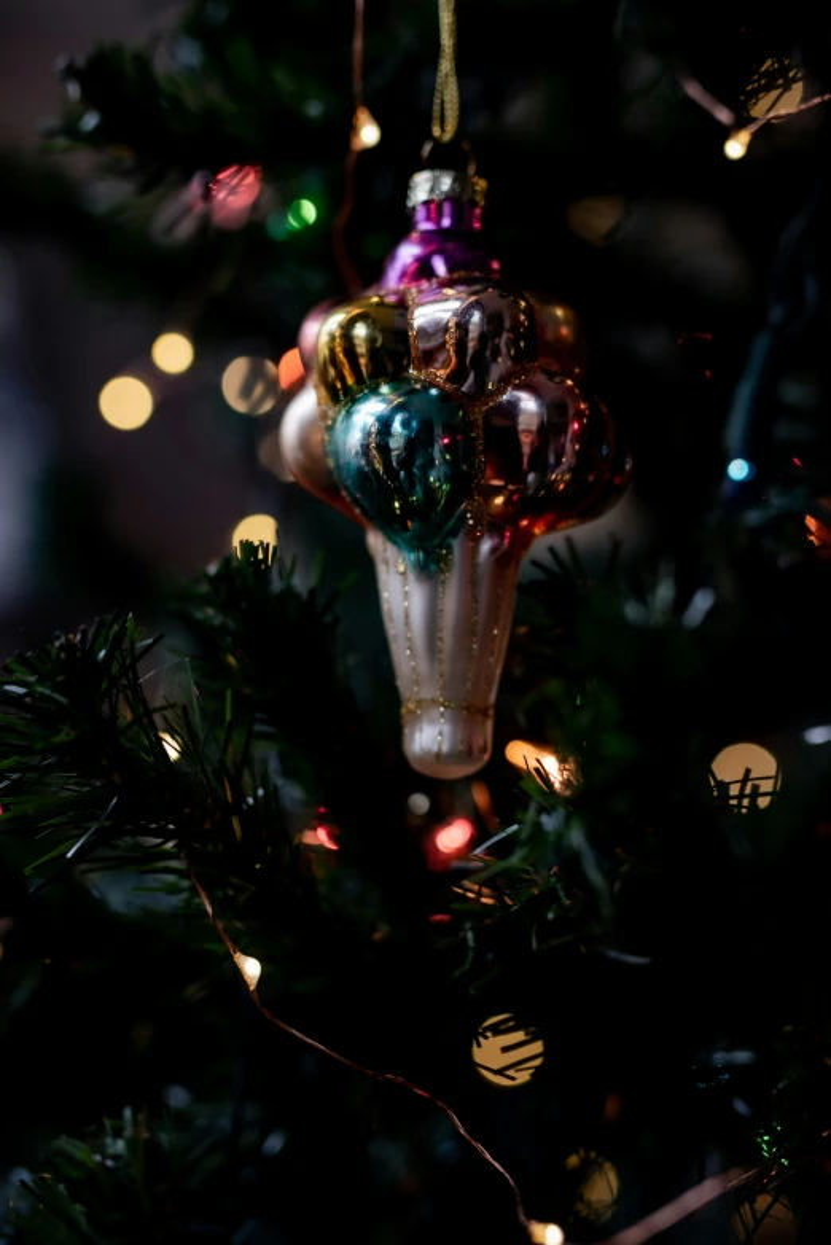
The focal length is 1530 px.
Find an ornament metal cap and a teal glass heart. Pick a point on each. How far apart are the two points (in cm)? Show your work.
Ornament metal cap: pixel (444, 187), depth ≈ 30.1 cm
Teal glass heart: pixel (406, 464), depth ≈ 27.5 cm
Gap in the image plane ≈ 5.8 cm
Depth gap = 30.1 − 27.5 = 2.6 cm
Distance = √(gap in the image plane² + depth gap²) = √(5.8² + 2.6²) = 6.4 cm
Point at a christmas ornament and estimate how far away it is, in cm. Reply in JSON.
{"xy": [449, 456], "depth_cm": 27.5}
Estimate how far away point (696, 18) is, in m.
0.31
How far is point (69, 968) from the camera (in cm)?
34.3
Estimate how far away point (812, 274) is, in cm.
34.1
